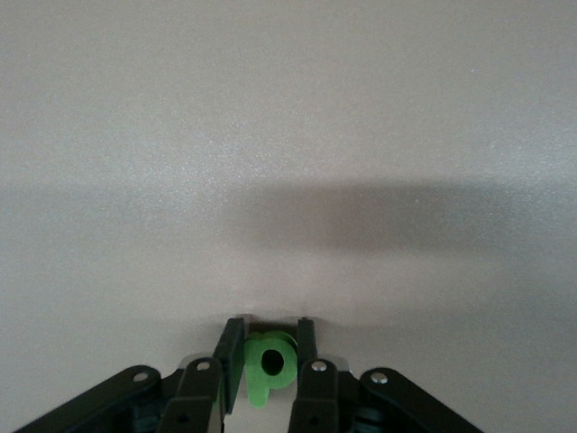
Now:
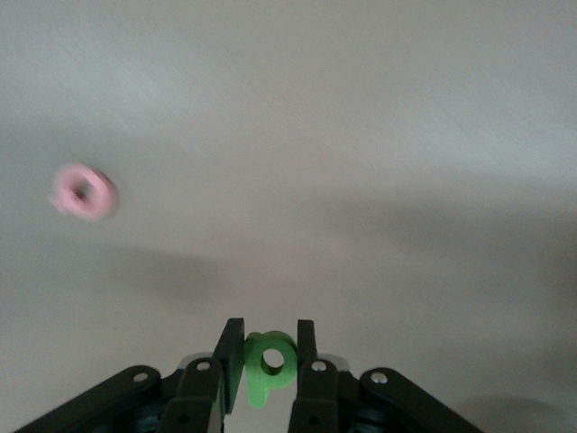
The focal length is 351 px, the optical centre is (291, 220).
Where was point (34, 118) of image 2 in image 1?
[509, 410]
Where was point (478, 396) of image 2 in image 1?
out of view
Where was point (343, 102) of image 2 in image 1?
out of view
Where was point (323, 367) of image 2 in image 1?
on the gripper
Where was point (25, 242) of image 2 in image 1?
out of view
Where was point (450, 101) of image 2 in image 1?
out of view
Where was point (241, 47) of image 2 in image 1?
out of view
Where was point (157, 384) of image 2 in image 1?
on the gripper
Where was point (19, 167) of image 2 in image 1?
out of view
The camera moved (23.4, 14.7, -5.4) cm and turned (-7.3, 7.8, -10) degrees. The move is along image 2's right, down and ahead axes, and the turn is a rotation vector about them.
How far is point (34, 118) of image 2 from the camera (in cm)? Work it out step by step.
Match in image 1: (509, 410)
Lens distortion: small
With the camera's turn undone = (509, 410) rotated by (7.3, -7.8, 10) degrees = (410, 372)
Shift in x = 410 − 34 = 376 px
Pixels from centre = 410 − 291 = 119 px
Depth = (focal length × move right − pixels from centre × move ahead) / shift = (351 × 23.4 − 119 × (-5.4)) / 376 = (8213.4 − (-642.6)) / 376 = 8856 / 376 = 23.6 cm
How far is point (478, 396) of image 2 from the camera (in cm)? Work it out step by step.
Match in image 1: out of view, so can't triangulate
Depth ≈ 28.7 cm
